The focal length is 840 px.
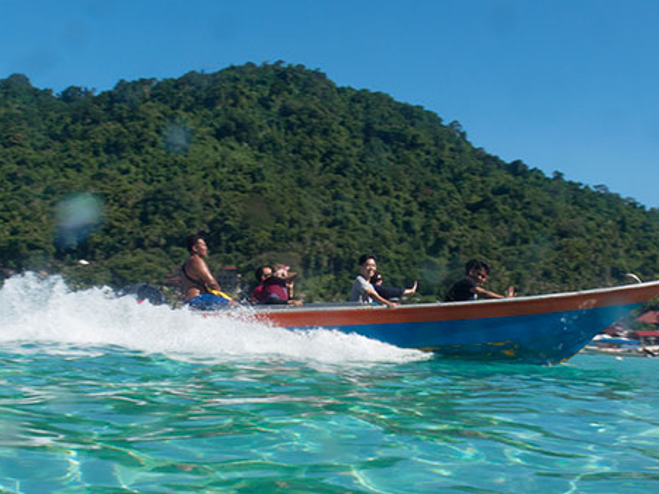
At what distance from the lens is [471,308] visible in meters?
9.69

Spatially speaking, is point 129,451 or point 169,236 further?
point 169,236

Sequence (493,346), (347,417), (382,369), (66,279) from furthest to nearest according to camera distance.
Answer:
(66,279)
(493,346)
(382,369)
(347,417)

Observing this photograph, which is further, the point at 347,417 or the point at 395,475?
the point at 347,417

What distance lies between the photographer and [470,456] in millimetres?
4323

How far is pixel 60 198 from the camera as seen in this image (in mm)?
74946

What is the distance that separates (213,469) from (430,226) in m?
74.8

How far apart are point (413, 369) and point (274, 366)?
1490mm

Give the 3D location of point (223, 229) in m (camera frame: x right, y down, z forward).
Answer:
(-9.19, -1.52, 72.83)

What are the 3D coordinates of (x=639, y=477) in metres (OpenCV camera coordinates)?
(1.47, 1.10, 4.16)

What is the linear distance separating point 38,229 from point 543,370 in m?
65.3

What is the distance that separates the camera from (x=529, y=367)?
32.5ft

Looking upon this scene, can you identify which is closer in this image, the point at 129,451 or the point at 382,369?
the point at 129,451

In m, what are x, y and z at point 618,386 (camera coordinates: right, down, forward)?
(2.74, 1.34, 8.33)

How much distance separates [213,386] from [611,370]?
20.9ft

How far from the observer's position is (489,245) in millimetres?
73610

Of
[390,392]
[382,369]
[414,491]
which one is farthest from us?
[382,369]

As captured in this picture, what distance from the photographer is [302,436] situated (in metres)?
4.53

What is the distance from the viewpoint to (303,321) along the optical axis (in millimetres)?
9887

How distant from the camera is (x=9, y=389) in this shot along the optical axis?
5709 mm

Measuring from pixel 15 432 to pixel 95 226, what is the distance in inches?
2772

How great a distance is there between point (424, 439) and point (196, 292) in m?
6.56

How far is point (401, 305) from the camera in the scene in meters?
9.81
